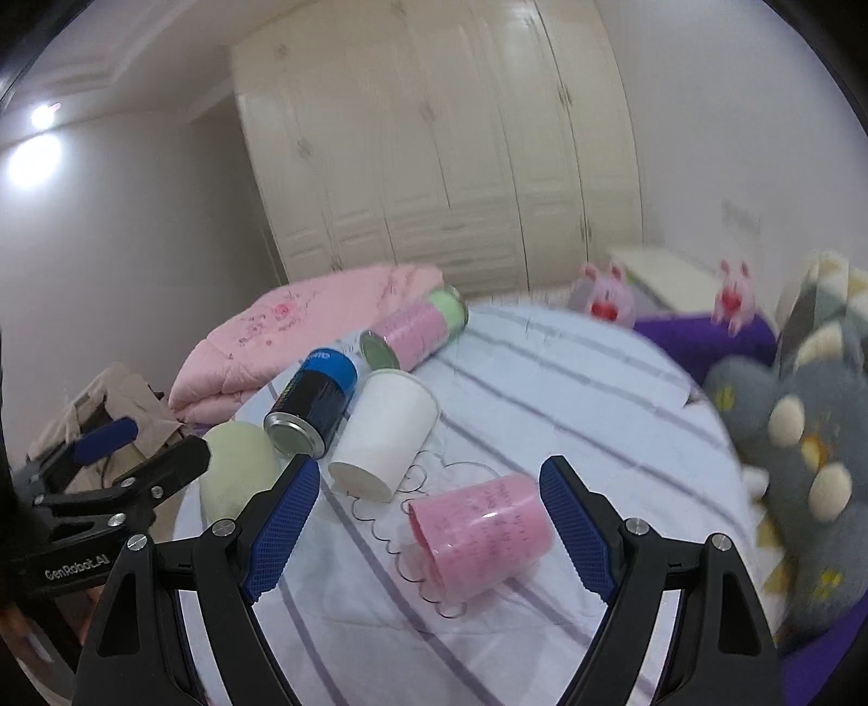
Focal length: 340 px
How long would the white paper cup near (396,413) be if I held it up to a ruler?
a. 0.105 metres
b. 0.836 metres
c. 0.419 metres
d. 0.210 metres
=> a. 0.105 metres
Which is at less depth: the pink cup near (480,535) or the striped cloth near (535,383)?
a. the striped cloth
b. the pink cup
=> b. the pink cup
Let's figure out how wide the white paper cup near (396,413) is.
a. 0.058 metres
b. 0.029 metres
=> a. 0.058 metres
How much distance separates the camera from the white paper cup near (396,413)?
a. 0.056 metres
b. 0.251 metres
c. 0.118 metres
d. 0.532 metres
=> b. 0.251 metres
